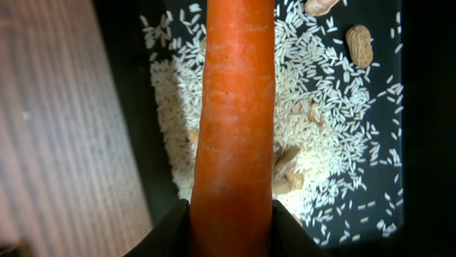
| move to the long orange carrot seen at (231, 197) in tool frame (cm) | 0.2 right, 2.0 up, 1.3 back |
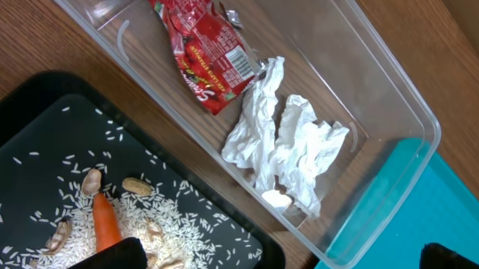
| move to the red snack wrapper in tool frame (cm) | 6.3 left, 2.2 up, 21.6 forward |
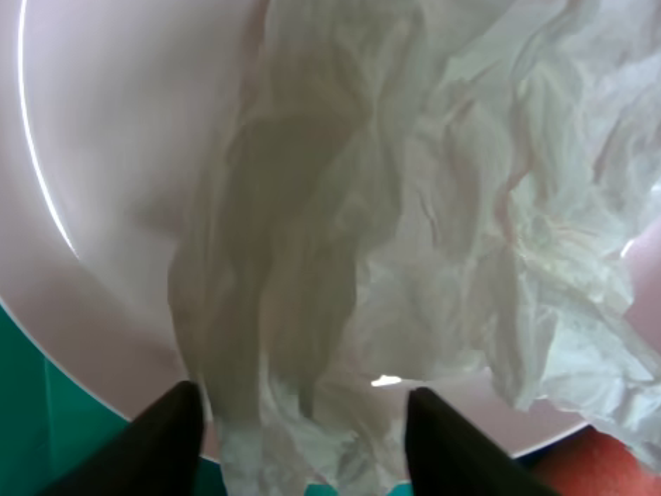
| move to the white tissue in tool frame (cm) | 3.5 right, 5.3 up, 2.6 forward |
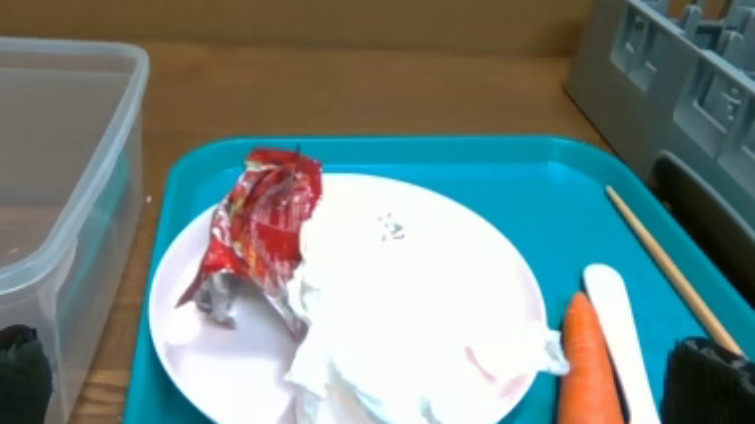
| move to the white tissue in tool frame (cm) | 1.0 right, 11.6 down, 10.7 forward |
